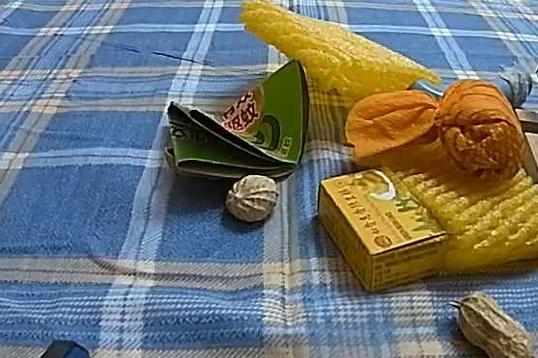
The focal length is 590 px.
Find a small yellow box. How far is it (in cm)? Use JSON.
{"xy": [381, 228], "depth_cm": 18.0}
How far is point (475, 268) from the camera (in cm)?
18.4
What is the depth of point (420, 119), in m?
0.211
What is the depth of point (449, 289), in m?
0.182
